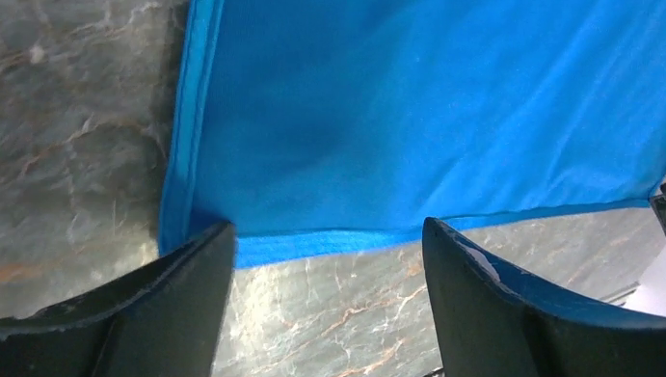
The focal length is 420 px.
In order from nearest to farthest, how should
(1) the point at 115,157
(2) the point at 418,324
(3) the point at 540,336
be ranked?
(3) the point at 540,336 < (1) the point at 115,157 < (2) the point at 418,324

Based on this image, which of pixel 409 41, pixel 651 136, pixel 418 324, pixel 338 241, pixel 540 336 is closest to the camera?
pixel 540 336

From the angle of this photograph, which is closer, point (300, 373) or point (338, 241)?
point (338, 241)

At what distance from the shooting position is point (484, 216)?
0.830 ft

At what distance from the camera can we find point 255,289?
17.9cm

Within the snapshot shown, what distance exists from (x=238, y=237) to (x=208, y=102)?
0.181 feet

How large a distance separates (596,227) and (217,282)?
1.317 ft

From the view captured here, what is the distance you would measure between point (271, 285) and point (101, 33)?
0.121m

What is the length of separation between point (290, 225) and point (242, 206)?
0.084ft

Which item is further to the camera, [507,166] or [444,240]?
[507,166]

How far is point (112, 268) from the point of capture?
0.443ft

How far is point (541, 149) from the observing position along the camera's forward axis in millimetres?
247

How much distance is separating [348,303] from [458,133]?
106 millimetres

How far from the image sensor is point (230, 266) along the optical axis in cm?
14.5

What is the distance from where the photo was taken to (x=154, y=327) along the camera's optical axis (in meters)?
0.083

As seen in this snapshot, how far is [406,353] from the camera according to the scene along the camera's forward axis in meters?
0.310

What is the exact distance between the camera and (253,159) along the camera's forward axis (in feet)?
0.460

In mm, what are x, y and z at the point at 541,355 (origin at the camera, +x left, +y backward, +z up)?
(-32, -65, -26)

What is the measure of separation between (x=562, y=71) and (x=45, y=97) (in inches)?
8.79

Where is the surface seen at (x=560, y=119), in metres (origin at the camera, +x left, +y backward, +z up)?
(-0.132, -0.239, 0.040)

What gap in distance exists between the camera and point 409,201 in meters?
0.202

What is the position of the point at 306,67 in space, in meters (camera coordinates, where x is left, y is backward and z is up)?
(0.009, -0.132, 0.039)

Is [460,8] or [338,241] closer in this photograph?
[460,8]
